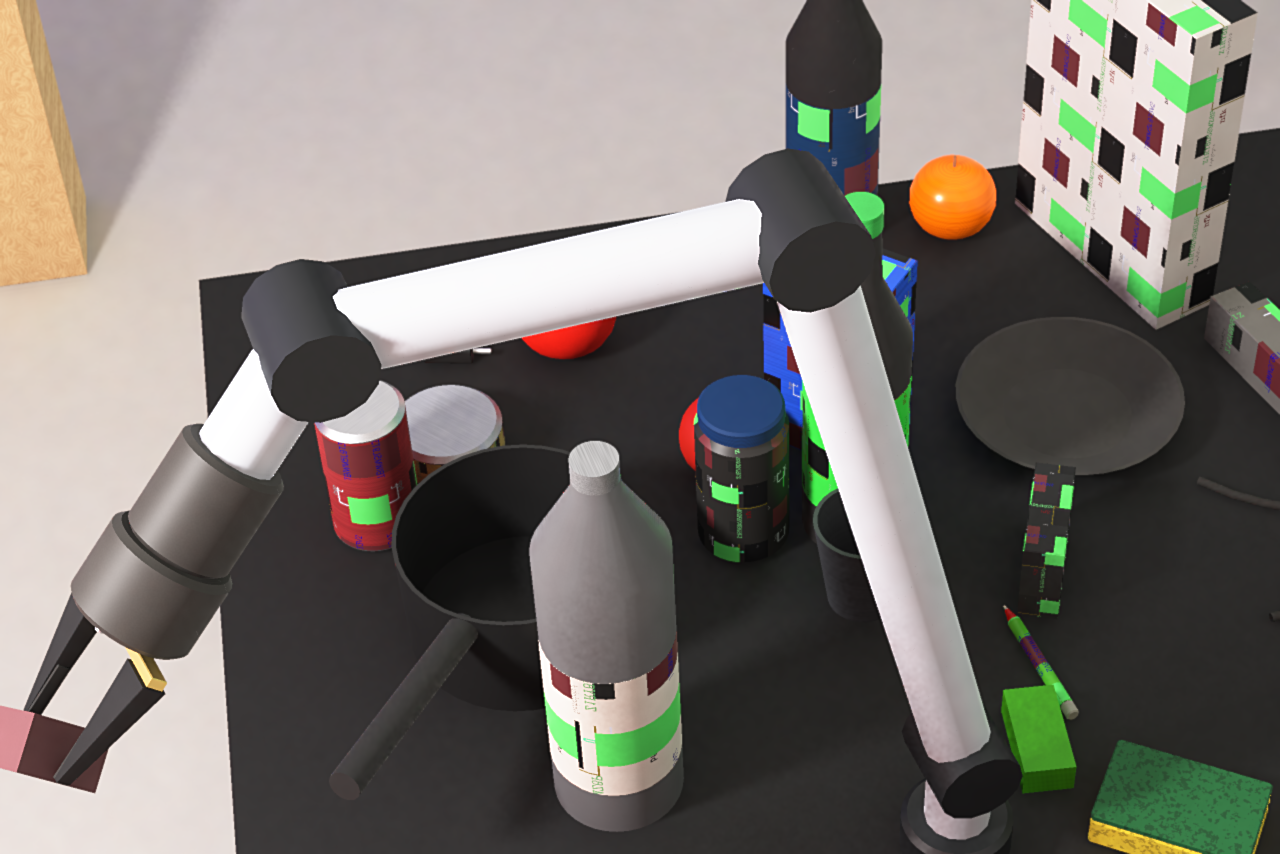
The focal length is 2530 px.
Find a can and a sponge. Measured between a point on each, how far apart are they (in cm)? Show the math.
Can: pixel (451, 425), depth ≈ 191.9 cm
Sponge: pixel (1176, 805), depth ≈ 164.9 cm
Gap in the image plane ≈ 55.1 cm
Depth gap = 191.9 − 164.9 = 27.0 cm
Total distance = √(gap in the image plane² + depth gap²) = √(55.1² + 27.0²) = 61.4 cm
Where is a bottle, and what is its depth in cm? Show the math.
Position in the image: (608, 648)
Edges: (539, 641), (676, 631)
Size in pixels = √((676 − 539)² + (641 − 631)²) = 137 px
Actual size ≈ 8.6 cm
Depth = focal length × actual size / size in pixels = 2530 × 8.6 / 137 = 158.8 cm
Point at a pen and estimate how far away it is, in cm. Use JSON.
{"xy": [1041, 664], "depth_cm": 176.4}
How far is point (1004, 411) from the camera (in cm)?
194.9
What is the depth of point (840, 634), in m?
1.803
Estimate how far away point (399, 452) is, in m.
1.820
